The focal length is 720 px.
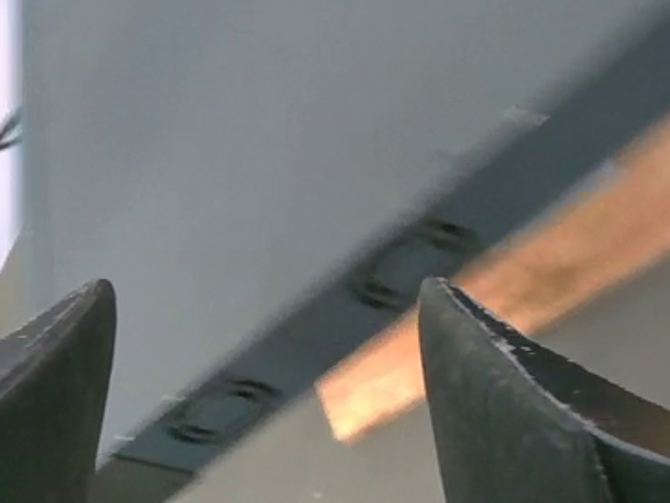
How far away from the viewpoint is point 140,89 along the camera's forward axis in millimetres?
309

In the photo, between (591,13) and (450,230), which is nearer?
(591,13)

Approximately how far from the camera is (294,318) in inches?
8.24

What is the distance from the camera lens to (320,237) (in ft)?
0.681

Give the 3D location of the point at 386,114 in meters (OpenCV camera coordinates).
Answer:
(0.015, -0.040, 0.209)

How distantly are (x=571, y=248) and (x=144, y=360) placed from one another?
0.341m

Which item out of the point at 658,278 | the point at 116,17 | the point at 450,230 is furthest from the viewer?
the point at 658,278

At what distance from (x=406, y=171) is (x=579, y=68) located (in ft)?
0.166

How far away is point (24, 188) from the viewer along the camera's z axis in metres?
0.347

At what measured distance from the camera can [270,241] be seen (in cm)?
22.1

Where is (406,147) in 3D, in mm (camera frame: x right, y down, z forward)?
(20, -29, 200)

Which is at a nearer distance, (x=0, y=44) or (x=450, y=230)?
(x=450, y=230)

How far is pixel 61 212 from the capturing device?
1.025 feet

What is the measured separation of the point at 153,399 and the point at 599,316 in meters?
0.336

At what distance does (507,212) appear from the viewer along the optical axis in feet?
0.670

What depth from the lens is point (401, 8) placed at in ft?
0.730

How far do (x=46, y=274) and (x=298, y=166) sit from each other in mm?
138

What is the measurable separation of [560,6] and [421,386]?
36.9cm

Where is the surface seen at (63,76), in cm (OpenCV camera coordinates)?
(-14.5, -9.3, 36.9)

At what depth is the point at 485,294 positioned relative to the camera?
1.697 feet

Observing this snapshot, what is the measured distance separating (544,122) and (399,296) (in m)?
0.067

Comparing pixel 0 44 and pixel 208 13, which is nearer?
pixel 208 13

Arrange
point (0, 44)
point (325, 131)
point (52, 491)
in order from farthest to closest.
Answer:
point (0, 44), point (325, 131), point (52, 491)
